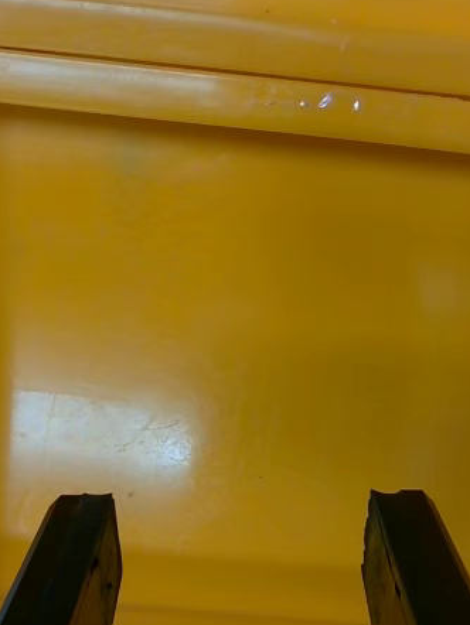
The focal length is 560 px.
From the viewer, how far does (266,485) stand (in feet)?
0.963

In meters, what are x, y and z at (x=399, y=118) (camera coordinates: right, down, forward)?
(0.048, -0.057, 0.156)

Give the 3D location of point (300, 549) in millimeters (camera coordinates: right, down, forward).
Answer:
(35, 125, 310)

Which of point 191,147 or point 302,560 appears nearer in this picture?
point 191,147

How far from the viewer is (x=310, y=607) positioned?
12.84 inches

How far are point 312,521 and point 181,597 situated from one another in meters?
0.088

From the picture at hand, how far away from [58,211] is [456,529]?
25.8 centimetres

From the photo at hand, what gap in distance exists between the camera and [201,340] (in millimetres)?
261

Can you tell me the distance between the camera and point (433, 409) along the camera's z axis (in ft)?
0.896

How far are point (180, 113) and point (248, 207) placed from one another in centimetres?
8.0

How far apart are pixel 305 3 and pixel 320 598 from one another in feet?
0.992

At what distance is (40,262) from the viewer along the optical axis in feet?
0.811

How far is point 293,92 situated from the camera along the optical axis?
15.4 centimetres

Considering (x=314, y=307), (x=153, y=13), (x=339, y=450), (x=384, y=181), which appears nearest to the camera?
(x=153, y=13)

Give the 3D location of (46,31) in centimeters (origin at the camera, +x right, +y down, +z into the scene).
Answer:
(-5.4, -7.9, 15.0)

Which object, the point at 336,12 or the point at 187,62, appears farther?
the point at 336,12

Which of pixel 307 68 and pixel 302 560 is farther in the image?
pixel 302 560

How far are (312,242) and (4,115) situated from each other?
0.138 metres

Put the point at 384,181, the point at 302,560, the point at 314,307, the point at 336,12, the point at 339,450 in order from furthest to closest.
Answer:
the point at 302,560, the point at 339,450, the point at 314,307, the point at 384,181, the point at 336,12

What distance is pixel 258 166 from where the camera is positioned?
0.743 feet

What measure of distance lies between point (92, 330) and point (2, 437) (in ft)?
0.257

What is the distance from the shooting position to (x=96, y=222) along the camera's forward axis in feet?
0.783

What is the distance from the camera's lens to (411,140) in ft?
0.522
